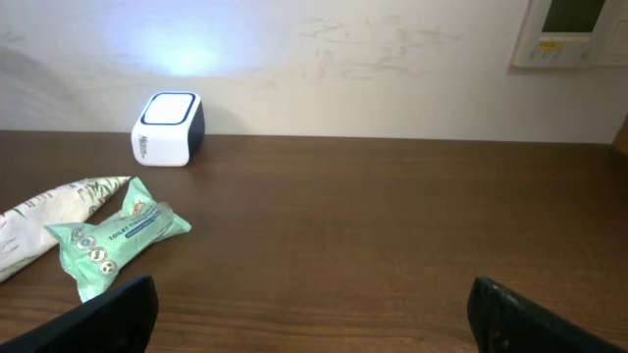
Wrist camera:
end effector tip to the green packet distance (centimeters): 27.8
